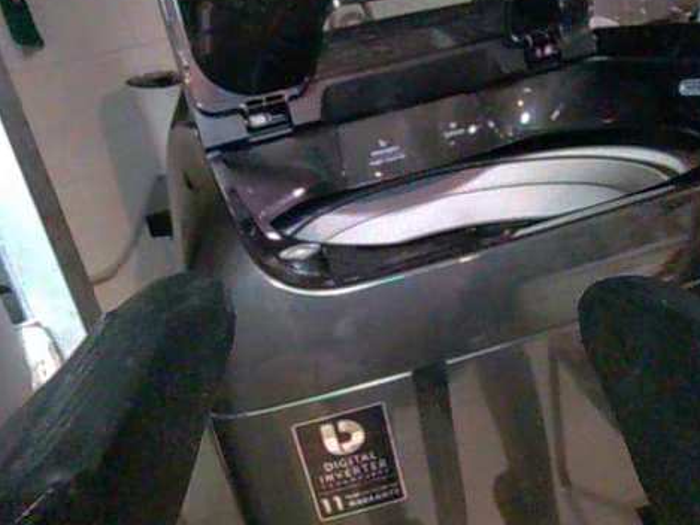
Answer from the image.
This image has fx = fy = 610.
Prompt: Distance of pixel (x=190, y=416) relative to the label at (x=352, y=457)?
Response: roughly 10.6 in

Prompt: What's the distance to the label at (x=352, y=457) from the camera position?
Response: roughly 13.3 in

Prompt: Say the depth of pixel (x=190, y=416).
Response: roughly 3.3 in

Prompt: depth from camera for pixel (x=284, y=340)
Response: roughly 12.0 in

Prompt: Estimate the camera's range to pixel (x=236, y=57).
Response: roughly 22.7 in

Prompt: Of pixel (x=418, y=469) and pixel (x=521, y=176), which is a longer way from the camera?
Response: pixel (x=521, y=176)

